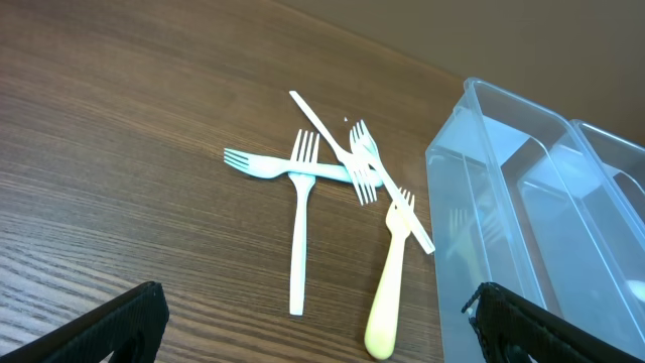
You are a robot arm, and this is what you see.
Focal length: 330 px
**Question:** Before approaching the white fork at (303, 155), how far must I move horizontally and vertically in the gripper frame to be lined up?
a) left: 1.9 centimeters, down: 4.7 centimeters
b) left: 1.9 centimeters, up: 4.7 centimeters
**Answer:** a

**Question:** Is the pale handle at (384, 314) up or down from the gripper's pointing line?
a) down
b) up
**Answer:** a

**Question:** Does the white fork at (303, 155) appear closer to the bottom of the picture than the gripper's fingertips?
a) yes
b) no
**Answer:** b

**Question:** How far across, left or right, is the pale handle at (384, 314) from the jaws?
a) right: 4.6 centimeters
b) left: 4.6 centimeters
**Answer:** a

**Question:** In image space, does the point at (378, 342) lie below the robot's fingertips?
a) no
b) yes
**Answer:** b

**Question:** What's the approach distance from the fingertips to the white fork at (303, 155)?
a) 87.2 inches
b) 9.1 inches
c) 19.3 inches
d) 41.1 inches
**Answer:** b

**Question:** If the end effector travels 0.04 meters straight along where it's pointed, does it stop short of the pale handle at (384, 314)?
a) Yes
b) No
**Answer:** a

